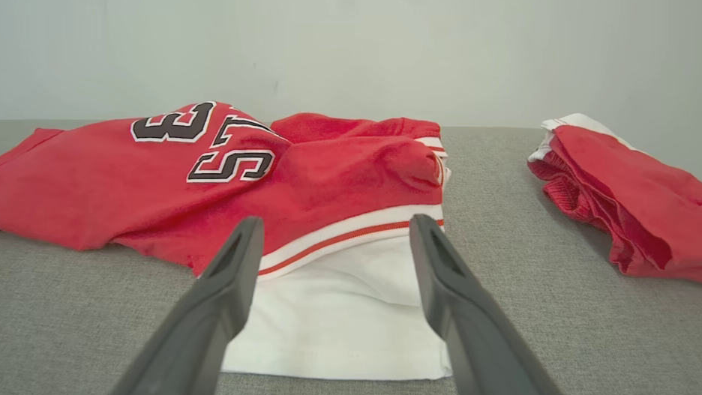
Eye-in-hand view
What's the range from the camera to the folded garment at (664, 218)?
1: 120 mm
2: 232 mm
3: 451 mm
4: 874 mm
2

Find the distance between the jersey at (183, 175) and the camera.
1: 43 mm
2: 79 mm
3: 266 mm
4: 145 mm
3

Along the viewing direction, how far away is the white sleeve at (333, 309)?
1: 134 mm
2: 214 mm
2

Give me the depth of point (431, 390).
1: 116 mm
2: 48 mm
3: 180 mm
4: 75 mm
3

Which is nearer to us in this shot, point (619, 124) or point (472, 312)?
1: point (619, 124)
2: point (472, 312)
2

